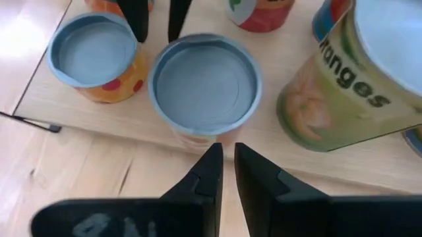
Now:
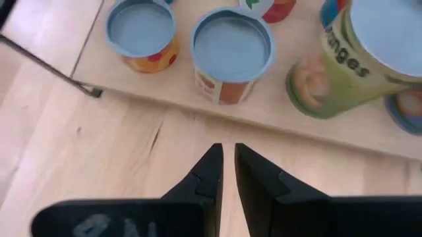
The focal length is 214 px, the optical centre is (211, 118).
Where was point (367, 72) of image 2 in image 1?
[385, 100]
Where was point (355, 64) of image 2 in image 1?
[365, 90]
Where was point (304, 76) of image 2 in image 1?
[298, 102]
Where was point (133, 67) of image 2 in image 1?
[89, 97]
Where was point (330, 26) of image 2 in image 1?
[326, 39]
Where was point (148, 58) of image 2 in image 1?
[103, 87]
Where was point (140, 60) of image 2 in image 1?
[94, 89]
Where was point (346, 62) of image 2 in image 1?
[352, 86]
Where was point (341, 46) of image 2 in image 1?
[343, 65]
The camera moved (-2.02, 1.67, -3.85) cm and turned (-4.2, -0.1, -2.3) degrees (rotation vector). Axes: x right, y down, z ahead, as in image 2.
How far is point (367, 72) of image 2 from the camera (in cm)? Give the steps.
Match in image 1: (385, 100)
Lens distortion: small
With the camera's turn undone = (385, 100) rotated by (4.2, 0.1, 2.3) degrees = (388, 91)
Parallax in x = 388 - 367 = 21 px
Pixels from centre = 388 - 211 = 177 px
Depth = (focal length · move right - pixels from centre · move ahead) / parallax = (214 · (-2.02) - 177 · (-3.85)) / 21 = (-432.28 - (-681.45)) / 21 = 249.17 / 21 = 11.9 cm
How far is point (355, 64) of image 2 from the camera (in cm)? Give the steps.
Match in image 1: (365, 90)
Lens distortion: small
With the camera's turn undone = (365, 90) rotated by (4.2, 0.1, 2.3) degrees = (369, 80)
Parallax in y = 80 - 64 = 16 px
Pixels from centre = 80 - 118 = -38 px
Depth = (focal length · move down - pixels from centre · move ahead) / parallax = (214 · 1.67 - (-38) · (-3.85)) / 16 = (357.38 - 146.3) / 16 = 211.08 / 16 = 13.2 cm
